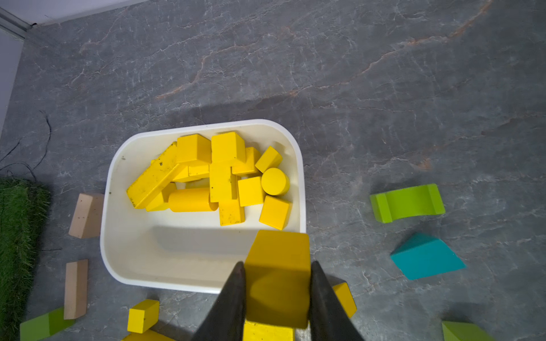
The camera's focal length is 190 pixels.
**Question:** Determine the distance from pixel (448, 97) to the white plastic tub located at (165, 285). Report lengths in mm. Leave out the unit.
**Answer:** 376

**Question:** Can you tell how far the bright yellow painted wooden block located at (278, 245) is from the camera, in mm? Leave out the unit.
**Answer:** 98

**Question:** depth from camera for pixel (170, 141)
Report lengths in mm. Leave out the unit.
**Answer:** 244

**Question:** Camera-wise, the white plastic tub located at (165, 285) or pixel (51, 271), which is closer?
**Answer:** white plastic tub located at (165, 285)

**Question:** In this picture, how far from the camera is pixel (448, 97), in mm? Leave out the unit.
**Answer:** 229

